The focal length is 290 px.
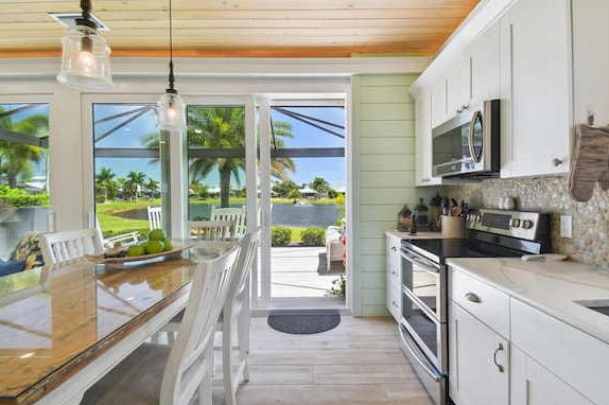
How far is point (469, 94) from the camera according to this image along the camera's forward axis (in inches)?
78.1

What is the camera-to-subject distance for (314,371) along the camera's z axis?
2.10 meters

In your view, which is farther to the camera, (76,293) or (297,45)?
(297,45)

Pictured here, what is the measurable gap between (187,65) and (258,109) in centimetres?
80

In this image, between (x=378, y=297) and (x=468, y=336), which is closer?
(x=468, y=336)

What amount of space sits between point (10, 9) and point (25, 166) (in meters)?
1.54

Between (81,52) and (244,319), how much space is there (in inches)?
69.6

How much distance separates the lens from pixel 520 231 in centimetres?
177

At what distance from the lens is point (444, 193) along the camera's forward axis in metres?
3.05

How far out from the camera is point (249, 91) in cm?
315

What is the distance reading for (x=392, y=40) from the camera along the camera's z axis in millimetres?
2864

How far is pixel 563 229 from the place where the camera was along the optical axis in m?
1.55

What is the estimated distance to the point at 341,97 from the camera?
3.23 meters

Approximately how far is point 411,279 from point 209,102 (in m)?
2.65

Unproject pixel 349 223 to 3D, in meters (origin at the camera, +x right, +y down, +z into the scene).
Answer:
(0.48, 0.22, 3.07)

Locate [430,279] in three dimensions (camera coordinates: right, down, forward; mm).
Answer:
(786, 480, 1778)

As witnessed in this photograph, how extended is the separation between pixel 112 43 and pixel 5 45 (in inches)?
44.0

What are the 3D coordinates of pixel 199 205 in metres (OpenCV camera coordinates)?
(-1.12, 0.03, 3.23)

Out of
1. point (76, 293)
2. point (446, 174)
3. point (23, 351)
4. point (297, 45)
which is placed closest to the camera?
point (23, 351)

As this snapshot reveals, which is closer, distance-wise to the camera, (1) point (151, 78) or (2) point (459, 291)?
(2) point (459, 291)

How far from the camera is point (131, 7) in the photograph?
2445 mm

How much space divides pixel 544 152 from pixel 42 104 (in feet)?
14.5

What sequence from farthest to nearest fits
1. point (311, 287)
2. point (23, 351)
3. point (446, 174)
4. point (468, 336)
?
point (311, 287)
point (446, 174)
point (468, 336)
point (23, 351)
